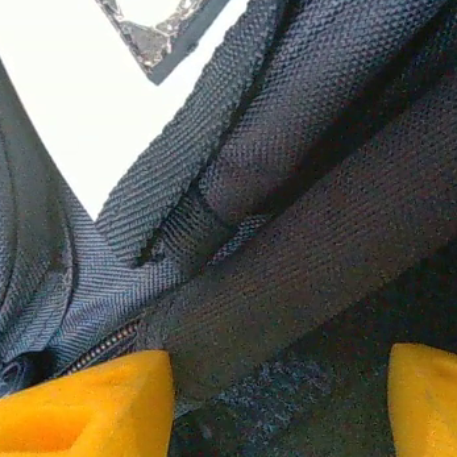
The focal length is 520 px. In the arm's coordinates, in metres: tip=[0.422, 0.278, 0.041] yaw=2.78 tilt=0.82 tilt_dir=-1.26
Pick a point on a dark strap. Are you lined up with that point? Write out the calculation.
Dark strap: pixel (399, 191)
Spot straight below the gripper: (318, 361)
Gap right in the picture: about 0.029 m
Gap up in the picture: about 0.029 m
Picture right, in the arm's axes = (cos(yaw), sin(yaw)) = (cos(2.78), sin(2.78)) = (-0.935, 0.354)
Picture up, in the arm's axes = (-sin(yaw), cos(yaw)) = (-0.354, -0.935)
Move = gap right * picture right + gap up * picture up = 0.029 * (-0.935, 0.354) + 0.029 * (-0.354, -0.935) = (-0.037, -0.017) m
New position = tip + move = (0.422, 0.278) + (-0.037, -0.017) = (0.385, 0.261) m
Distance to move = sqrt((-0.037)^2 + (-0.017)^2) = 0.041 m
Lined up (within 0.02 m)? 0.041 >= 0.02, so no
